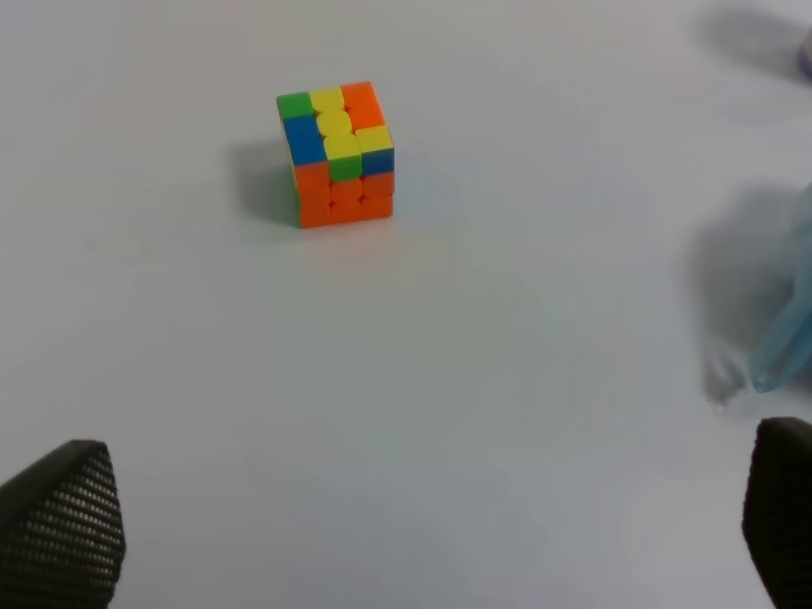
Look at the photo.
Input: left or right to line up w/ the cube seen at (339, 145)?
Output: left
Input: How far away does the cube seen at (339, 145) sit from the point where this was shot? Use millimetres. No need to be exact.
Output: 419
